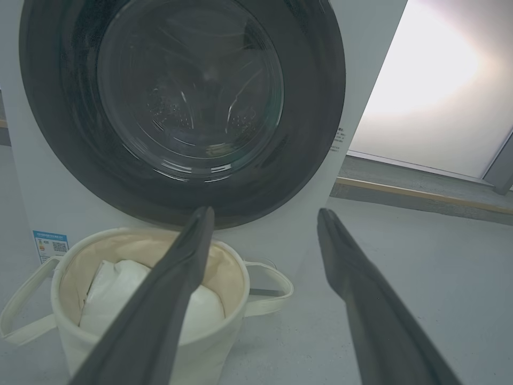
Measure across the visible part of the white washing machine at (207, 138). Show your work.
Physical span: about 59.4 cm
Edges: (10, 138), (351, 138)
Apparent span = 351 - 10 = 341 px
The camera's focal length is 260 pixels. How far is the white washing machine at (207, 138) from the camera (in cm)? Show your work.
Depth = focal length * physical span / apparent span = 260 * 59.4 / 341 = 45.3 cm
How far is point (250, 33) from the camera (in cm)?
39.4
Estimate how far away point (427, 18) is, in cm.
128.8
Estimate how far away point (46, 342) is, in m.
0.486
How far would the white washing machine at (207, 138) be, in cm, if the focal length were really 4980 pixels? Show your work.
Depth = focal length * physical span / apparent span = 4980 * 59.4 / 341 = 867.5 cm
